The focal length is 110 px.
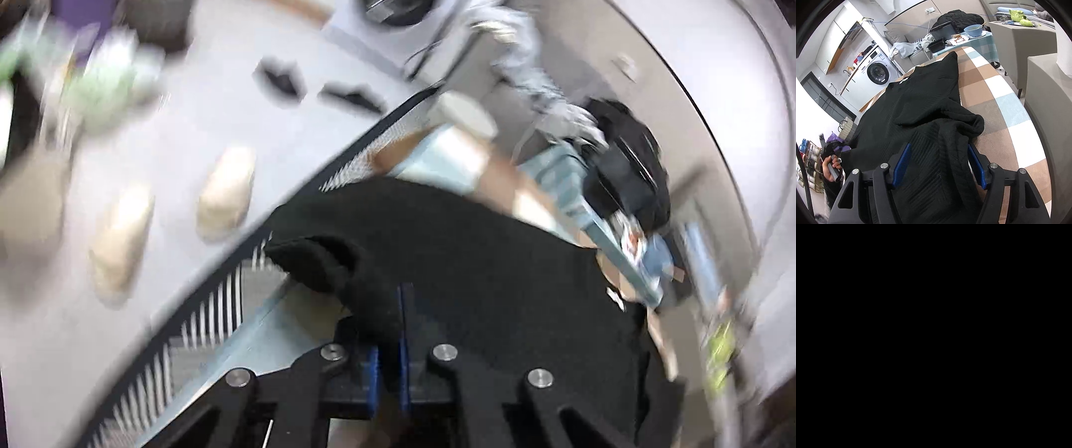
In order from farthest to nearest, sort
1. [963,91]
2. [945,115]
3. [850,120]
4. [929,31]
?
[929,31], [850,120], [963,91], [945,115]

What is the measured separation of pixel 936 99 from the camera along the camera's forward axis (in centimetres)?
22.1

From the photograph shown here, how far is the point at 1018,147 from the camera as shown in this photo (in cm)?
11.1

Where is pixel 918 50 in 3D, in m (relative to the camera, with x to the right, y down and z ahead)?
(-0.302, -0.993, 1.284)

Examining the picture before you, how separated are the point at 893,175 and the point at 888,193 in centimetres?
1.8

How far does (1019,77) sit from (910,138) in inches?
24.56

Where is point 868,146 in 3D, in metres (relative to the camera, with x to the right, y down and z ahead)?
(-0.214, 0.085, 0.260)

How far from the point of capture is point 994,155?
12.5 cm

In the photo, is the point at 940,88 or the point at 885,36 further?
the point at 885,36

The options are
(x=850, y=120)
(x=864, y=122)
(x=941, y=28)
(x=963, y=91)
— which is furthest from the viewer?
(x=850, y=120)

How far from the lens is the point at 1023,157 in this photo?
99 millimetres

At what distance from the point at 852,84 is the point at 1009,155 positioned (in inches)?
110.32

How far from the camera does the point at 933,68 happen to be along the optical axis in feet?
1.10

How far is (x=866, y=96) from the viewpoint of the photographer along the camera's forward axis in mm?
2088

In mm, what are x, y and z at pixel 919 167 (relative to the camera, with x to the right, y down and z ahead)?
(-33, 81, 158)

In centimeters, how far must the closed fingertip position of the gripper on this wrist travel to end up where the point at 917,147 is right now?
6.0

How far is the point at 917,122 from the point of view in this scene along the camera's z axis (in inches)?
8.32

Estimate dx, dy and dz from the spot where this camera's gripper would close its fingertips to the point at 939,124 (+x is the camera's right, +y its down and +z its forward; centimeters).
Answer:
(0.0, -2.8, 3.0)

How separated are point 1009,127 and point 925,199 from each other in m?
0.17

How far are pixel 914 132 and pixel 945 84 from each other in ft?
0.44

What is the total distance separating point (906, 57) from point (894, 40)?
21.48 inches

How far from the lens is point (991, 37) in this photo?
60.6 centimetres

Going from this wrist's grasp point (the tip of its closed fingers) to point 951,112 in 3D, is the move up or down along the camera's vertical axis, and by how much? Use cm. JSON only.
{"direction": "up", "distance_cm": 4.6}

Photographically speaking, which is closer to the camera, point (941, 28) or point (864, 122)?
point (864, 122)

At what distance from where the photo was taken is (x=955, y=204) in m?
0.10

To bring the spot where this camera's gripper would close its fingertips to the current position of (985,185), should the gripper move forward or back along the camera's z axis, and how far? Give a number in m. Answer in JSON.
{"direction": "back", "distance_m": 0.074}

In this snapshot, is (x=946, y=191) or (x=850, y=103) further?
(x=850, y=103)
